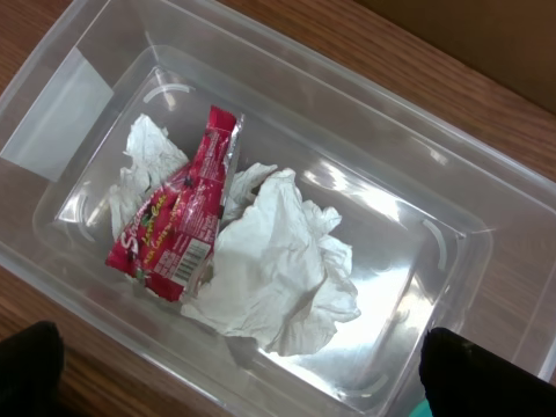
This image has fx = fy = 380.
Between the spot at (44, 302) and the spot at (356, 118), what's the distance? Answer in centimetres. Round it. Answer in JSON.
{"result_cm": 27}

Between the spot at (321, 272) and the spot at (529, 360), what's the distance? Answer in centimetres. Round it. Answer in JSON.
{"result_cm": 12}

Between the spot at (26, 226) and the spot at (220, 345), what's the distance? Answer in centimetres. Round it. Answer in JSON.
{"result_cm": 17}

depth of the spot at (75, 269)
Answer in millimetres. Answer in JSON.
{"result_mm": 274}

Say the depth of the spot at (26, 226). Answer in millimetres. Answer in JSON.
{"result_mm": 259}

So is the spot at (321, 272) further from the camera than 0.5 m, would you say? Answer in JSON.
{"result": false}

